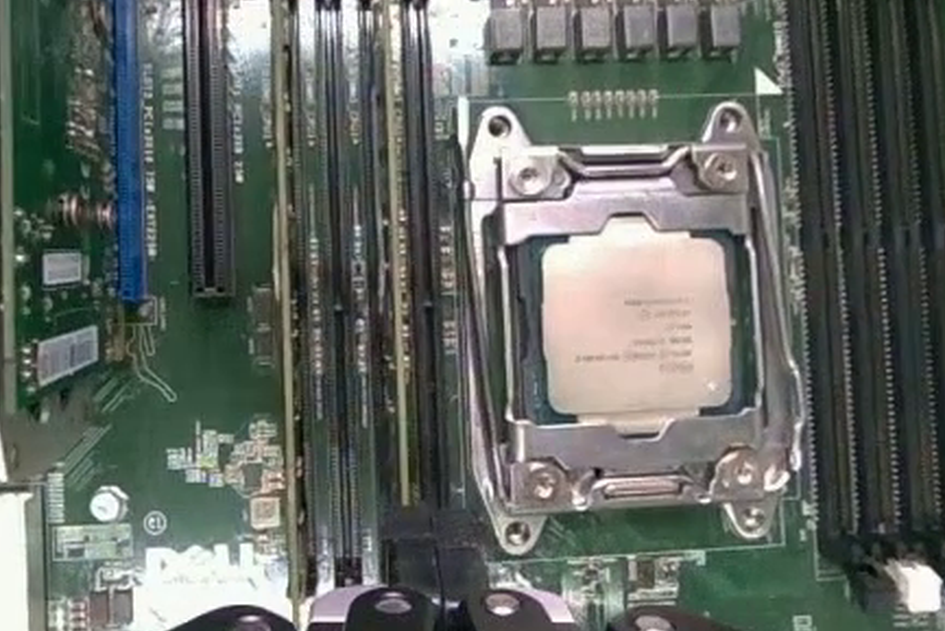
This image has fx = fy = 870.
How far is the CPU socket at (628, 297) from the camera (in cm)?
19.9
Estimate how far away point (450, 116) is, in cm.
20.4
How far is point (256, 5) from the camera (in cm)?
20.3
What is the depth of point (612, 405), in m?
0.20
